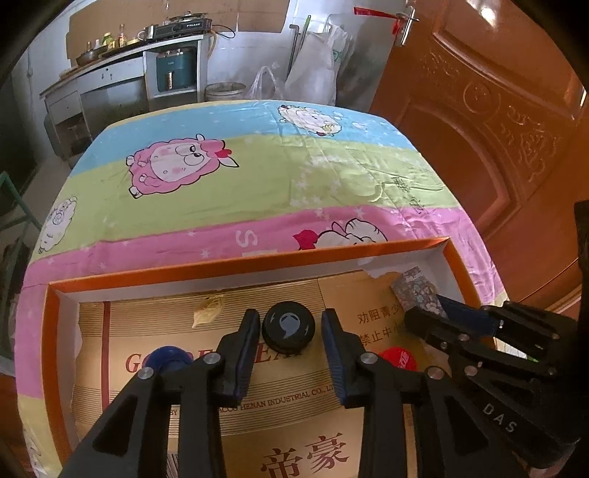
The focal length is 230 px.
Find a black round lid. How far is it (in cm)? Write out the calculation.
Pixel: (289, 324)
Edge pixels: (279, 352), (297, 302)
Span in the image = √((297 − 279)² + (352 − 302)²) = 53 px
Real span ≈ 3.0 cm
Depth = focal length × real span ÷ span in the image = 230 × 3.0 ÷ 53 = 13.0 cm
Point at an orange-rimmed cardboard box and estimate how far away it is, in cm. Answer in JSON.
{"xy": [289, 409], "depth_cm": 10.2}
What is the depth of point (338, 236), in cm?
17.5
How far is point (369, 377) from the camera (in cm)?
6.8
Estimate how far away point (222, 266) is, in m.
0.114
